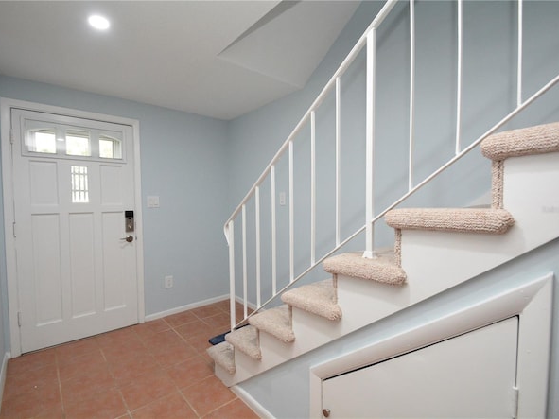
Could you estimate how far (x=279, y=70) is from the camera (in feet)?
7.35

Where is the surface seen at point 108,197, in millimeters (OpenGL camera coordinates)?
(-1703, 122, -2558)

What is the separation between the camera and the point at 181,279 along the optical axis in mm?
3052

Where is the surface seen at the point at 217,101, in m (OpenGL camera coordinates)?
(-0.67, 1.14, -2.76)

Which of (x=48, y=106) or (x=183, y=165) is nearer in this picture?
(x=48, y=106)

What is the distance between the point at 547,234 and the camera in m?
0.67

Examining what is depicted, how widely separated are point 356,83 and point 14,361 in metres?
3.53

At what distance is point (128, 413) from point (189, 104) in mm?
2693

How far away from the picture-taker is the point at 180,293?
3.05 metres

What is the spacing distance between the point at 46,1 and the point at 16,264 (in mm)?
1982

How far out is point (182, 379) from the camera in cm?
191

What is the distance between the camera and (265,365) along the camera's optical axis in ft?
4.85

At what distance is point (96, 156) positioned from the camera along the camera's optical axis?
249 cm

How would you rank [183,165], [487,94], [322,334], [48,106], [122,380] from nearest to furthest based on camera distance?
[322,334], [487,94], [122,380], [48,106], [183,165]

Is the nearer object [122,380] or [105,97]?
[122,380]

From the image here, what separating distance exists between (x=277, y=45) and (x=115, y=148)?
6.14 ft

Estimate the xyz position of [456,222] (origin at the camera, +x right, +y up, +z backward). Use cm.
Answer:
(51, -4, -76)

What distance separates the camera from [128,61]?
1962mm

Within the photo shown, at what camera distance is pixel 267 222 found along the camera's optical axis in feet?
9.55

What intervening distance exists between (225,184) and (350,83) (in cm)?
197

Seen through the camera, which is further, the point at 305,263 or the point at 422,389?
the point at 305,263

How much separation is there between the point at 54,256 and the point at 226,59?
227 centimetres

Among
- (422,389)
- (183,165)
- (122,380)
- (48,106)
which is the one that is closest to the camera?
(422,389)
